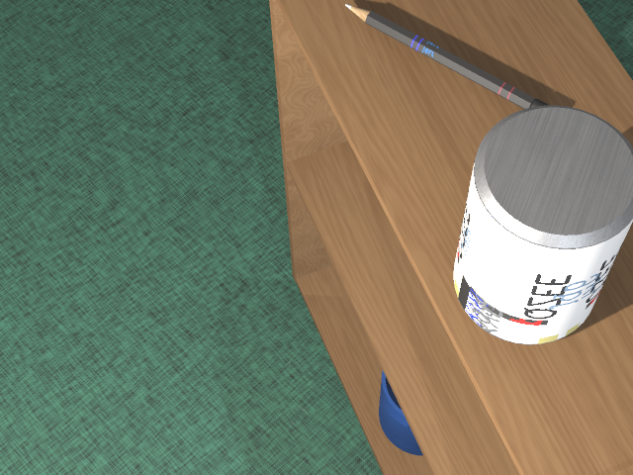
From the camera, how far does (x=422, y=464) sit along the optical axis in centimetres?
93.5

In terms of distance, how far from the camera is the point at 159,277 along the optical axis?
40.75 inches

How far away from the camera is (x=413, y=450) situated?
3.053 ft

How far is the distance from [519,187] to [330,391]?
53.2 cm

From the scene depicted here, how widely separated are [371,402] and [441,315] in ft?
1.344

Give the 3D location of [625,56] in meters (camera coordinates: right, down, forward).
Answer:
(0.323, -0.189, 1.150)

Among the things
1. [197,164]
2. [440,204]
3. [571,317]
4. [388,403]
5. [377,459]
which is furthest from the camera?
[197,164]

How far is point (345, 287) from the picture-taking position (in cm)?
79.7

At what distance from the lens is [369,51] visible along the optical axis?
651 millimetres

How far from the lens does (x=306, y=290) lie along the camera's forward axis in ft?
3.338

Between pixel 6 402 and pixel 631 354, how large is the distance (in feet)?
2.011

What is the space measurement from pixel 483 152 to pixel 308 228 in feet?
1.555

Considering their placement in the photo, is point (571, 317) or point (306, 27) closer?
point (571, 317)

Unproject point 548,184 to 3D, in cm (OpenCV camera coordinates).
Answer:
(10.0, -2.3, 47.5)

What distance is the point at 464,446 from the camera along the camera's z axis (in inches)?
29.03

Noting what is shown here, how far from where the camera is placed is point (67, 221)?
106.7 cm

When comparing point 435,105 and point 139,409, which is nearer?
point 435,105
